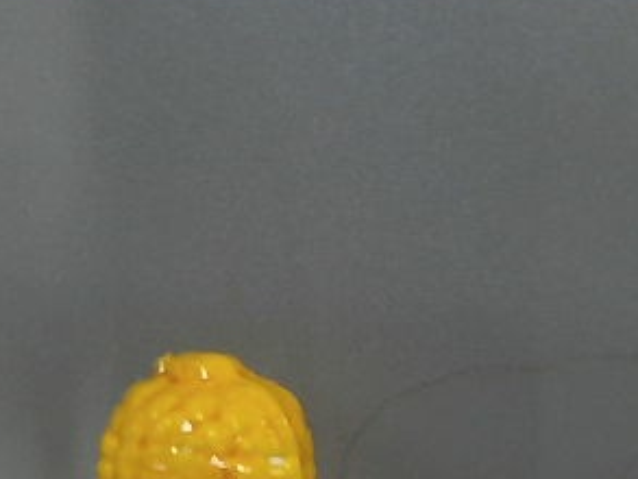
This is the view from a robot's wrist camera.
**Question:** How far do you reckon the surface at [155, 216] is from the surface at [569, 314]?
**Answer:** around 0.096 m

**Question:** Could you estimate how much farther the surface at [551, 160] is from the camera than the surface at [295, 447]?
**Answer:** around 0.039 m

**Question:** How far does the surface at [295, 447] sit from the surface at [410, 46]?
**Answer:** around 0.098 m

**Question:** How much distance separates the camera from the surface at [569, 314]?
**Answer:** around 0.233 m

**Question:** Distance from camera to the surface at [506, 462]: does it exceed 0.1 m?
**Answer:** yep

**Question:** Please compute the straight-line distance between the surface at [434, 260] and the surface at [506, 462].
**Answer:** around 0.048 m

